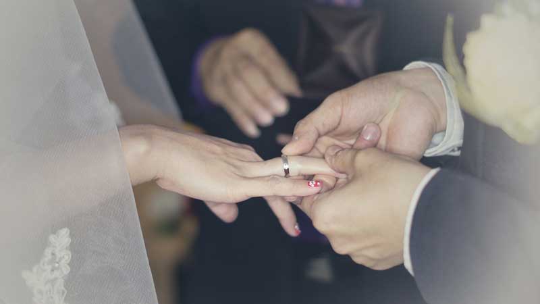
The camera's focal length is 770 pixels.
Input: Looking at this photo, is the spot at pixel [491, 217] farther from the camera than the spot at pixel [390, 46]? True or false?
Output: False
Input: Is the white dress shirt cuff at [411, 217] less than 110 centimetres out from the lens? True or false?
Output: True
Input: Is the spot at pixel [482, 95] in excess of 34 centimetres from the lens? True or false?
Output: True
Input: Work out how far the spot at pixel [160, 173] is from the white dress shirt cuff at [411, 217]. A rough figure will do. Write numbers in words.
Output: Twenty-two centimetres
